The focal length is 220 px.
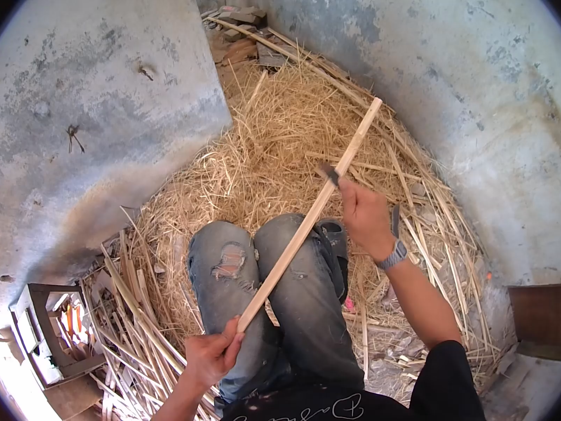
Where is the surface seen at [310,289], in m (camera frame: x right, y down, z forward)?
(0.048, 0.127, 0.333)

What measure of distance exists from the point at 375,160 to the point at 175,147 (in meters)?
0.796

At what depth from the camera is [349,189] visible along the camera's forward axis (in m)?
0.327

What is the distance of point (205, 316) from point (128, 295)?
660 mm

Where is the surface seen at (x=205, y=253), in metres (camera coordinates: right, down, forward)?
(-0.116, 0.066, 0.316)

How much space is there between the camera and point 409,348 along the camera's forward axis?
67.8 centimetres

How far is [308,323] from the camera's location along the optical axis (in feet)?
1.088

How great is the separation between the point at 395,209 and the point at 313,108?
539 millimetres

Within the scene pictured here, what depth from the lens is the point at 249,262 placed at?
0.337m

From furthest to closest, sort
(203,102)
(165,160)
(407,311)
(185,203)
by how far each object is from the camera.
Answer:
(185,203)
(165,160)
(203,102)
(407,311)

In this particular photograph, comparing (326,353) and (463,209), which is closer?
(326,353)

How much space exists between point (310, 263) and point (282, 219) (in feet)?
0.283

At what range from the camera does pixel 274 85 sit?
2.773ft

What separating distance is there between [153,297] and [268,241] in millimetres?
752

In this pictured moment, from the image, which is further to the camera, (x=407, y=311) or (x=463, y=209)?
(x=463, y=209)

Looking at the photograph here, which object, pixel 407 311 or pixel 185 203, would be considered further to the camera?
pixel 185 203

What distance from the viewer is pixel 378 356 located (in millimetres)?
711

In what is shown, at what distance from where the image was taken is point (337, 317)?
355 mm

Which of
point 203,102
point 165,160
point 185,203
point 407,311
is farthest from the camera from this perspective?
point 185,203

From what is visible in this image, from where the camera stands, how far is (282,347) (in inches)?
17.14

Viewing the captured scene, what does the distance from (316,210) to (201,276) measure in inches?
8.31

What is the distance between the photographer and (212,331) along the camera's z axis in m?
0.328

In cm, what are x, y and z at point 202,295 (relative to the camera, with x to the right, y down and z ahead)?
(-13.2, 14.2, 32.7)
